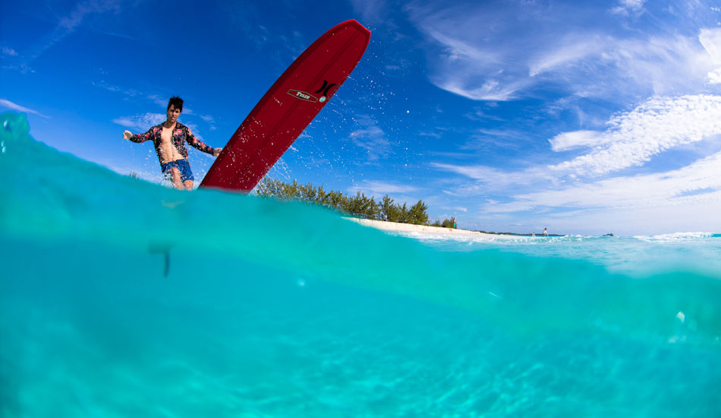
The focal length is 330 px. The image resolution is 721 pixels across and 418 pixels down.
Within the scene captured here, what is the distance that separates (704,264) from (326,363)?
5852mm

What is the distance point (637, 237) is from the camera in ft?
26.6

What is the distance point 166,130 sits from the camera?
6035 millimetres

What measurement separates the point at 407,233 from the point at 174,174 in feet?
14.6

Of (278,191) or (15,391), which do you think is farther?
(278,191)

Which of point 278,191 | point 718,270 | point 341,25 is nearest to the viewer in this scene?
point 718,270

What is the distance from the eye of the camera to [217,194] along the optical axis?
4.71 metres

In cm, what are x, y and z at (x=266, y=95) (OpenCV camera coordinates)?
(-199, -240, 691)

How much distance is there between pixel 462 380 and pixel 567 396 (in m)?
1.34

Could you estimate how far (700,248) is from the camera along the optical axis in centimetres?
615

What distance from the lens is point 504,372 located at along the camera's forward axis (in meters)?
4.54

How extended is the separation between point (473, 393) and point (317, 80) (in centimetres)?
638

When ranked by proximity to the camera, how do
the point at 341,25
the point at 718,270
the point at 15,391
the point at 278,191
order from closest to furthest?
the point at 15,391 → the point at 718,270 → the point at 341,25 → the point at 278,191

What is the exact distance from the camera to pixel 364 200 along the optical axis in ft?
80.5

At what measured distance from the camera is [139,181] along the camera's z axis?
4.53m

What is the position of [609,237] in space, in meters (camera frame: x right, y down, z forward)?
(6.27, 0.72, 8.22)

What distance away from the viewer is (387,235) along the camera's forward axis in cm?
496

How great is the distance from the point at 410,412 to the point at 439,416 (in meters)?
0.38

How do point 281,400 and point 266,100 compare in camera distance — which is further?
point 266,100

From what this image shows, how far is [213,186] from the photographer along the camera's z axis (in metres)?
6.58

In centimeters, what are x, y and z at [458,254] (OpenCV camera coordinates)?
(155, 73, 519)

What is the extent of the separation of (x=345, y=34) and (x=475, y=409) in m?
6.92

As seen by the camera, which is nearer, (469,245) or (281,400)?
(281,400)
